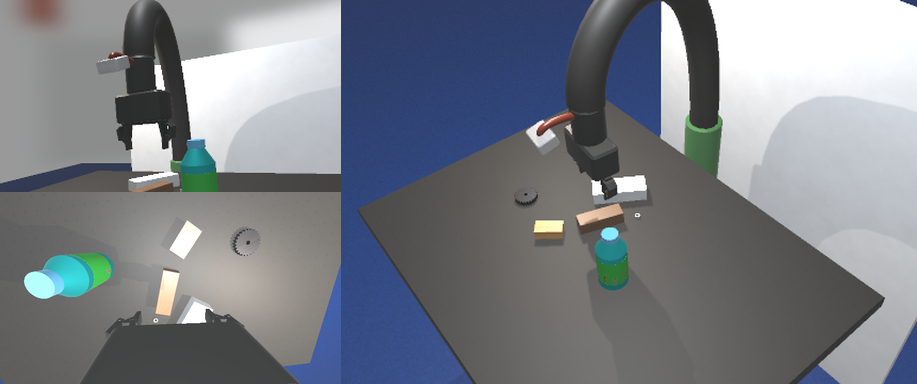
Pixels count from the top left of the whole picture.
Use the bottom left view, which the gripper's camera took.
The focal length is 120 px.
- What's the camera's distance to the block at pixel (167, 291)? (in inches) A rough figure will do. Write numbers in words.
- ten inches
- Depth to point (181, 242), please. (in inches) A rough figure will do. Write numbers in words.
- nine inches
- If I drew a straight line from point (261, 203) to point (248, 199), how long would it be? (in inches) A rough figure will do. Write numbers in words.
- one inch
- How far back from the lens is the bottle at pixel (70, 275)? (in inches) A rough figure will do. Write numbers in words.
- six inches
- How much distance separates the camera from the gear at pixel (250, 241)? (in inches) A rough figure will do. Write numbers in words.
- nine inches
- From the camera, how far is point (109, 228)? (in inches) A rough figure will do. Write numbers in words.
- nine inches
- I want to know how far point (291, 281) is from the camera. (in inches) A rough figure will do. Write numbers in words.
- eleven inches
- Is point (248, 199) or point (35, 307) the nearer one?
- point (248, 199)
